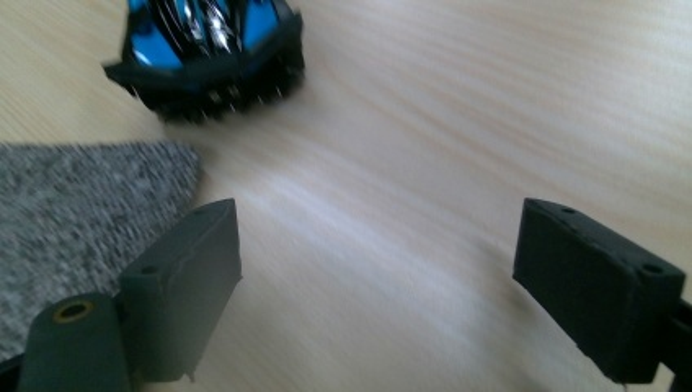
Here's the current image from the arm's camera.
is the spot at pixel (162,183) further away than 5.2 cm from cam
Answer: Yes
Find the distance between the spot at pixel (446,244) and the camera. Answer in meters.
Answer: 0.115 m
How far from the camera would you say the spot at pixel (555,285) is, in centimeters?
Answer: 7.5 cm
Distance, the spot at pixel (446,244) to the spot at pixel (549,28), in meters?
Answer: 0.114 m
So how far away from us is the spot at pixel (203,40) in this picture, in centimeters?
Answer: 13.0 cm
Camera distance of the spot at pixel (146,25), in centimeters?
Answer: 13.0 cm
